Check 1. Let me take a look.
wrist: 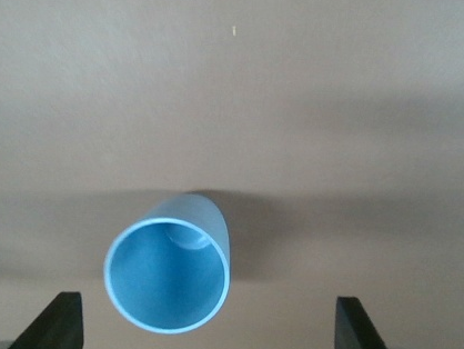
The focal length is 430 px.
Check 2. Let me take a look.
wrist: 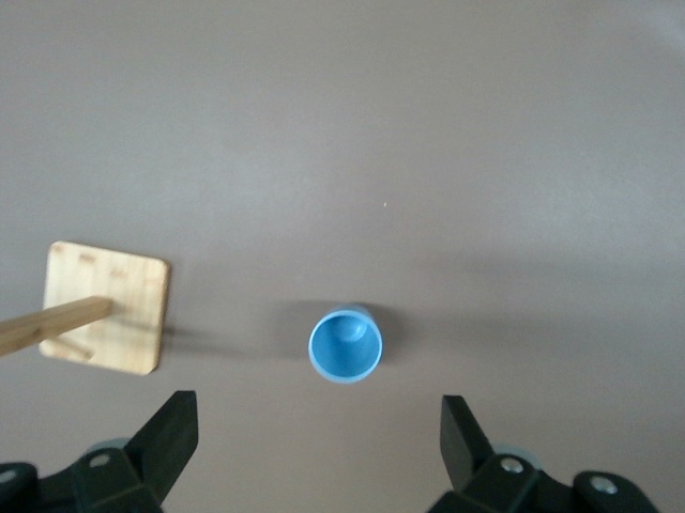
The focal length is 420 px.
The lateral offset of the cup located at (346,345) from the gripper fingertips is 1.0 centimetres right.
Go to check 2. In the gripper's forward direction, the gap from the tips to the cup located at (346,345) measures 37.9 centimetres.
